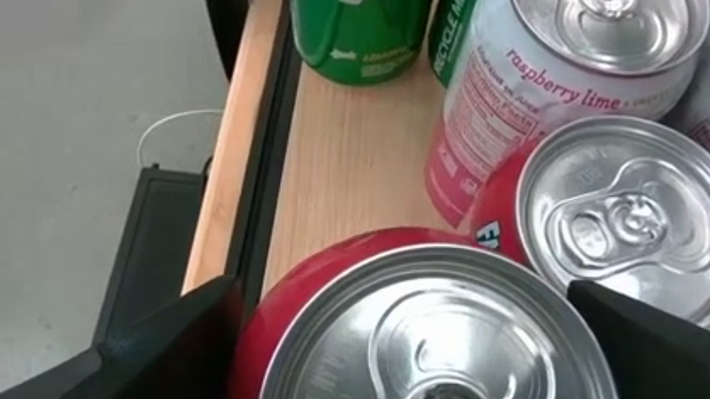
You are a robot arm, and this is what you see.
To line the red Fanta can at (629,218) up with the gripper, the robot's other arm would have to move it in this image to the left.
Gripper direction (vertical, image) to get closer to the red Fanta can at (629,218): up.
